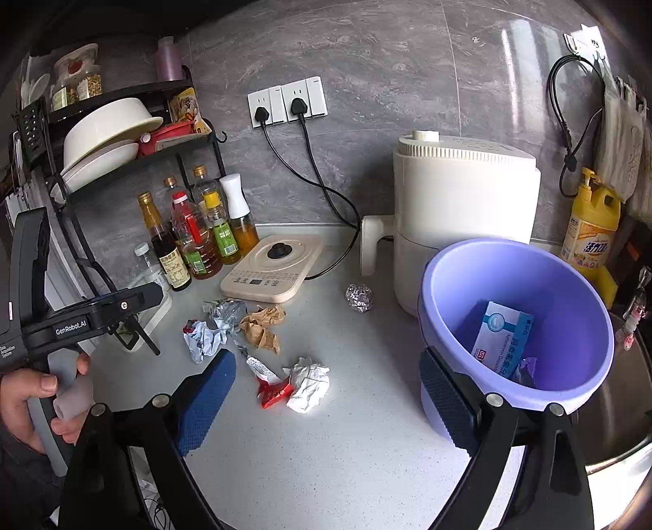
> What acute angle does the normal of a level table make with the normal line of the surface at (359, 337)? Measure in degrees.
0°
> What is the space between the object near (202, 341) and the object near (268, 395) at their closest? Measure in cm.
9 centimeters
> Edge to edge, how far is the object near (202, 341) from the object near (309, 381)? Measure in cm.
13 centimeters
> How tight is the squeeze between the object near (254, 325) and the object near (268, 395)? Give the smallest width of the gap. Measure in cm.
5 centimeters
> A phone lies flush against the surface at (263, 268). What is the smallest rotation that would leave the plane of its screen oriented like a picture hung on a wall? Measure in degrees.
89°
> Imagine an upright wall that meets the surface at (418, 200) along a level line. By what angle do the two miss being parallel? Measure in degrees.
2°
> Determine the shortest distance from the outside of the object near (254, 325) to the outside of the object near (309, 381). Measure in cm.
4 centimeters
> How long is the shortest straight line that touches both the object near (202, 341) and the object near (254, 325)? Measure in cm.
3 centimeters
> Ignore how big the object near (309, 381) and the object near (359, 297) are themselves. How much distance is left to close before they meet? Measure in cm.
11 centimeters
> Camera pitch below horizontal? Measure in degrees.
33°
